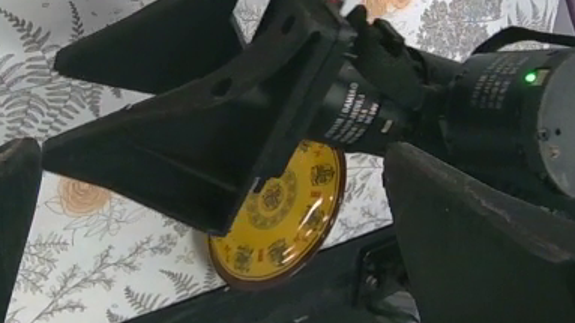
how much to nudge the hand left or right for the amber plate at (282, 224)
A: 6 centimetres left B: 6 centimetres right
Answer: B
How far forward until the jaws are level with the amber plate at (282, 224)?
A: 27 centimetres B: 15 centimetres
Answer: B
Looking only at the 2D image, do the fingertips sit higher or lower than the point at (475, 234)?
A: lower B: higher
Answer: B
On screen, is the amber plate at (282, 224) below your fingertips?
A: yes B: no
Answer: A
